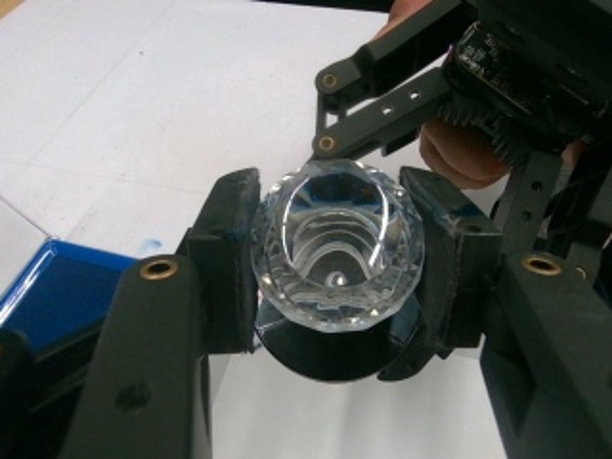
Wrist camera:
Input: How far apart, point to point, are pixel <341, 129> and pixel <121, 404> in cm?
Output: 11.5 cm
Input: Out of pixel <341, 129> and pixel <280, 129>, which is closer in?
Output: pixel <341, 129>
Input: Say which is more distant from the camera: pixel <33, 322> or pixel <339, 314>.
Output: pixel <33, 322>
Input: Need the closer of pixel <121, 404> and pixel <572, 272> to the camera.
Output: pixel <121, 404>
